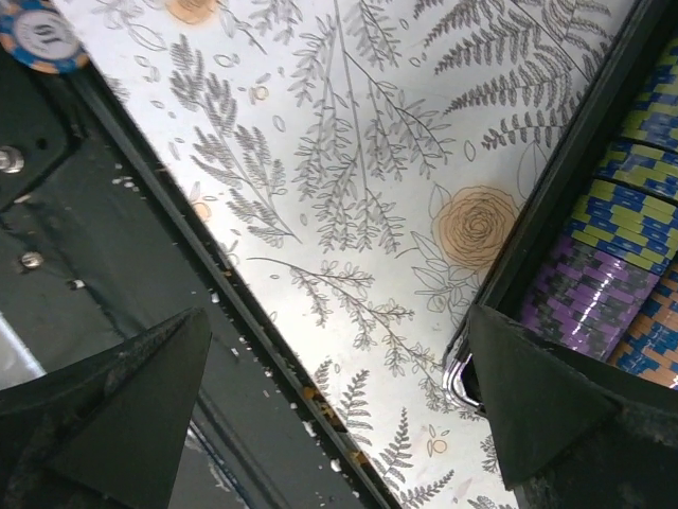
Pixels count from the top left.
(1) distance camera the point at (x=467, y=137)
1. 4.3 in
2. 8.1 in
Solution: 2. 8.1 in
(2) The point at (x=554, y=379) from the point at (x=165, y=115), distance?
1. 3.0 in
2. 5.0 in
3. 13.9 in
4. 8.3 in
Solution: 4. 8.3 in
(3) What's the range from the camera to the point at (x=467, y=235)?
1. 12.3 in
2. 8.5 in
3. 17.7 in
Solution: 2. 8.5 in
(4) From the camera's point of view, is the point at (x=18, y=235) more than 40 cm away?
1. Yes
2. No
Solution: 2. No
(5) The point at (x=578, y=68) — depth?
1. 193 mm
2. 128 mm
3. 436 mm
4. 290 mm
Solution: 1. 193 mm
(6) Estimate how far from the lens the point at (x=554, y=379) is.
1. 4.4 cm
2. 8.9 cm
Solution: 2. 8.9 cm
